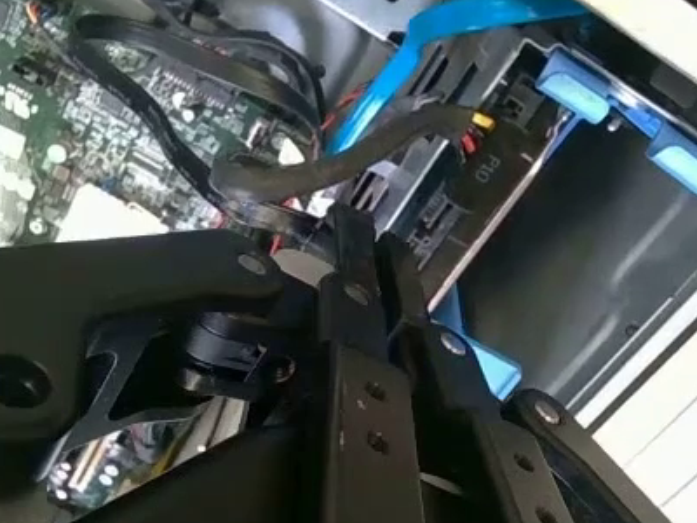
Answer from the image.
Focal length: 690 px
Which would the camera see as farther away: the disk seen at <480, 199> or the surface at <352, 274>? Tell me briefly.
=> the disk seen at <480, 199>
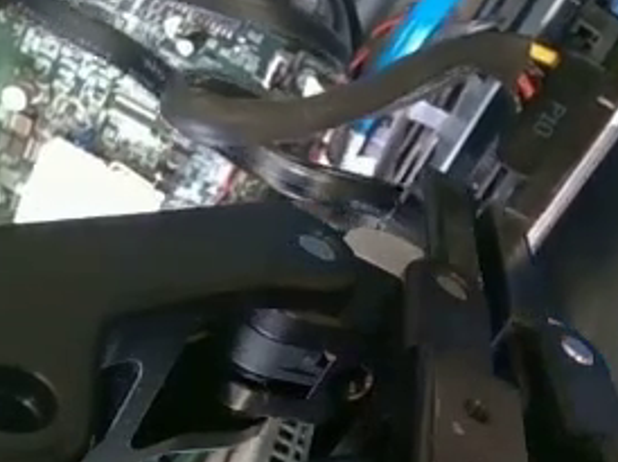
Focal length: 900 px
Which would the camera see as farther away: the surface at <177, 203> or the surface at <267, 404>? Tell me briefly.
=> the surface at <177, 203>
